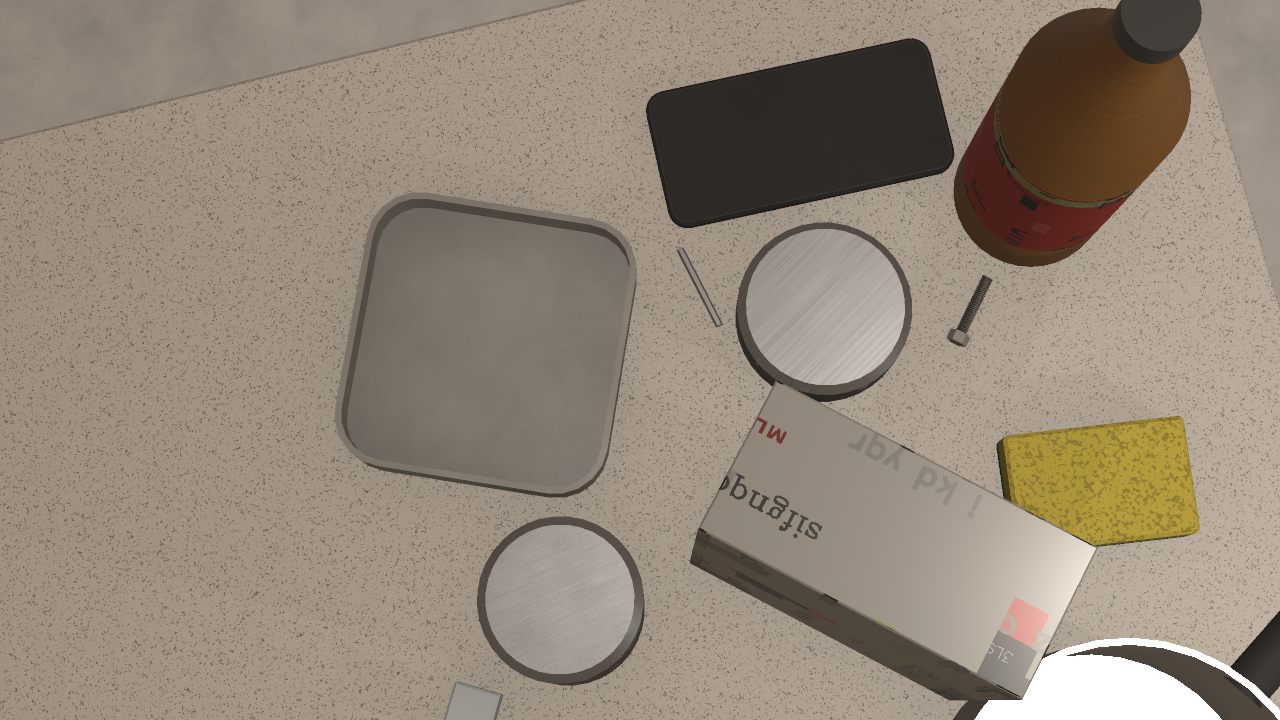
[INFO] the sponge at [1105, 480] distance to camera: 42.9 in
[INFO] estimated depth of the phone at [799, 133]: 44.7 in
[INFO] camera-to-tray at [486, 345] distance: 44.3 in
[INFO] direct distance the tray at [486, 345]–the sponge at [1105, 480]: 12.2 in
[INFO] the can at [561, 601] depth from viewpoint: 39.4 in
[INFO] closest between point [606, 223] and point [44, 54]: Point [606, 223]
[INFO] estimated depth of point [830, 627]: 40.9 in
